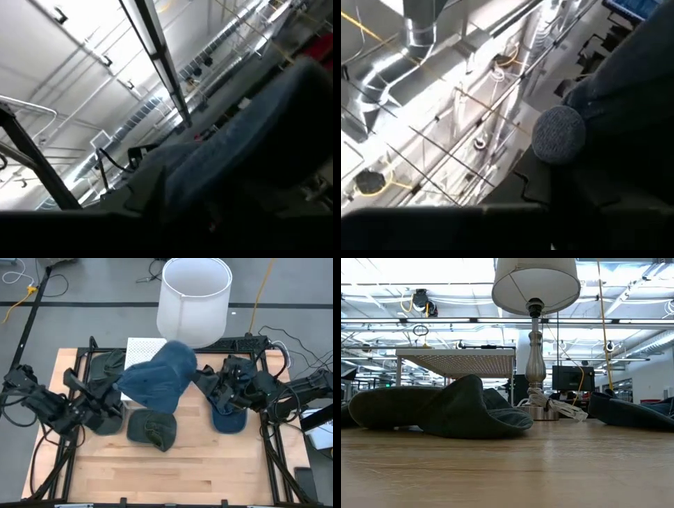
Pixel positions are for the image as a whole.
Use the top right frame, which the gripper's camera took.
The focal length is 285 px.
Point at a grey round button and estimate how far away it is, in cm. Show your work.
Position in the image: (558, 135)
Edge pixels: (558, 105), (558, 164)
Size in the image = 164 − 105 = 59 px
Real size ≈ 1.8 cm
Distance = focal length × real size / size in the image = 285 × 1.8 / 59 = 8.7 cm
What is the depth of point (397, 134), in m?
2.77
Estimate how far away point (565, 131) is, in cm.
8.5
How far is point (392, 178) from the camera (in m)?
3.36
